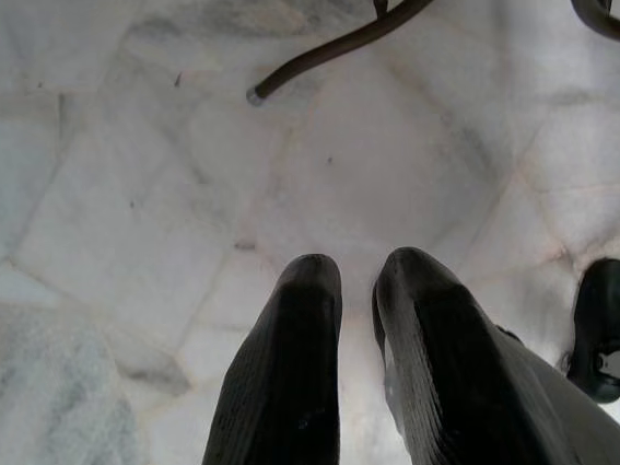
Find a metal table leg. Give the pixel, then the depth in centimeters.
x=347, y=45, 53.1 cm

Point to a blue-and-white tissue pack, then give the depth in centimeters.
No blue-and-white tissue pack in view, so I can't say.

